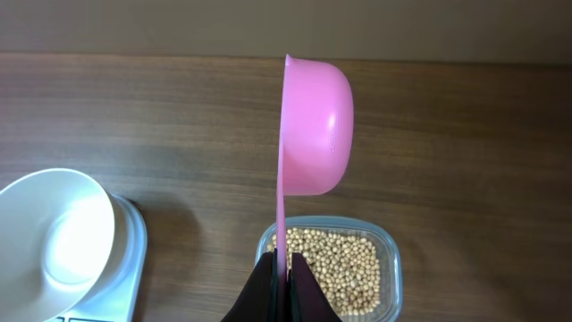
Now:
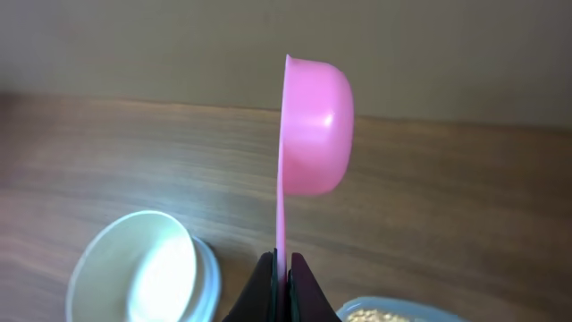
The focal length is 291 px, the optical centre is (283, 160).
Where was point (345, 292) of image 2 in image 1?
[271, 222]
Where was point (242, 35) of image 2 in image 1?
out of view
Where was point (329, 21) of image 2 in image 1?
out of view
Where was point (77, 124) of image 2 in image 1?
out of view
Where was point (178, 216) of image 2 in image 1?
[91, 175]
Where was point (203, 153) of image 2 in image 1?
[111, 107]
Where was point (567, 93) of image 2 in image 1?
[443, 28]
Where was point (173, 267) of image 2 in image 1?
[92, 225]
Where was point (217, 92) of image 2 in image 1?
[118, 37]
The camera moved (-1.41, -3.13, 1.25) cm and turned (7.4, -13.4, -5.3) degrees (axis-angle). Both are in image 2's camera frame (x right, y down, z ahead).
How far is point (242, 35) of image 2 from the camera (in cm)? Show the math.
Match in image 1: out of view, so can't triangulate
Depth by eye ≈ 41.5 cm
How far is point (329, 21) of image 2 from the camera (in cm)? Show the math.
Match in image 1: out of view, so can't triangulate
Depth by eye ≈ 36.1 cm
